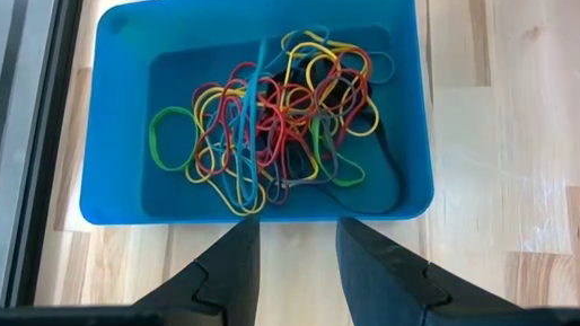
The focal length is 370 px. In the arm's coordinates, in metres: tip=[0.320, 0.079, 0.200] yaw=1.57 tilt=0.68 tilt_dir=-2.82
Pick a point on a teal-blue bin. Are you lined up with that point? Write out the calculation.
Teal-blue bin: pixel (174, 42)
Going straight down, the gripper lands at: (341, 261)
Offset right in the image ≈ -0.145 m
Offset up in the image ≈ 0.208 m
Image right, in the arm's axes = (cos(yaw), sin(yaw)) = (cos(1.57), sin(1.57)) = (0.001, 1.000)
Image up, in the arm's axes = (-sin(yaw), cos(yaw)) = (-1.000, 0.001)
Move = offset right · image right + offset up · image up = -0.145 · (0.001, 1.000) + 0.208 · (-1.000, 0.001) = (-0.208, -0.145) m
Goal = tip + move = (0.320, 0.079) + (-0.208, -0.145) = (0.112, -0.066) m
Distance to move = √((-0.208)² + (-0.145)²) = 0.254 m
Lined up (within 0.02 m)? 0.254 ≥ 0.02, so no
